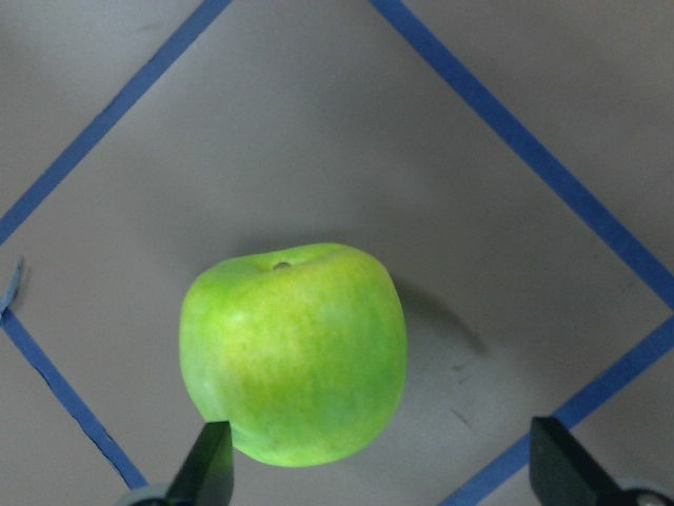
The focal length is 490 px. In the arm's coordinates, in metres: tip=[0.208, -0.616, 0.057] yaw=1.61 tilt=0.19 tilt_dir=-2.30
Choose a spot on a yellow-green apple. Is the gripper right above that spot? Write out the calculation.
Yellow-green apple: pixel (294, 354)
Going straight down, the gripper lands at: (377, 430)
Offset right in the picture ≈ -0.023 m
Offset up in the picture ≈ 0.028 m
Picture right, in the arm's axes = (cos(yaw), sin(yaw)) = (cos(1.61), sin(1.61)) = (-0.039, 0.999)
Picture up, in the arm's axes = (-sin(yaw), cos(yaw)) = (-0.999, -0.039)
Move = offset right × picture right + offset up × picture up = -0.023 × (-0.039, 0.999) + 0.028 × (-0.999, -0.039) = (-0.027, -0.024) m
New position = tip + move = (0.208, -0.616) + (-0.027, -0.024) = (0.181, -0.640) m
Length of the move = √((-0.027)² + (-0.024)²) = 0.036 m
Lined up (within 0.02 m)? 0.036 ≥ 0.02, so no
